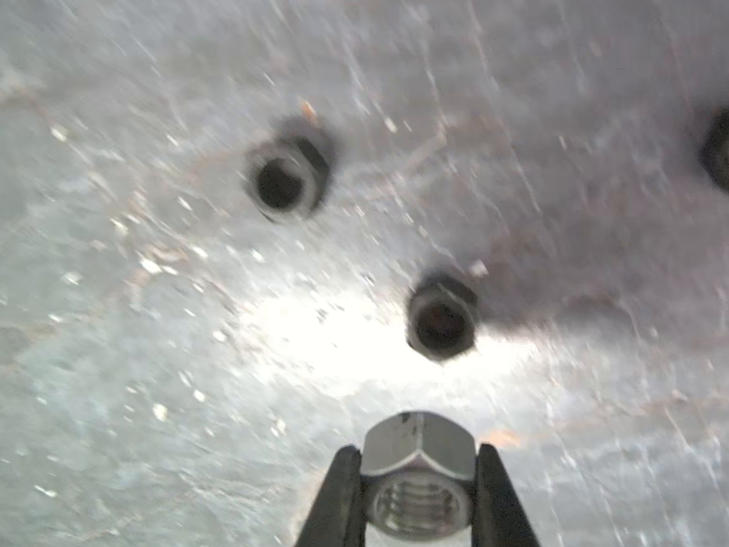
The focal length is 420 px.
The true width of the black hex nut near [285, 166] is 2.3 cm.
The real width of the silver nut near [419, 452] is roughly 2.2 cm.
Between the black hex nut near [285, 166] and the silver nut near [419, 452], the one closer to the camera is the silver nut.
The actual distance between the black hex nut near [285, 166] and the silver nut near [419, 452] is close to 7.8 cm.
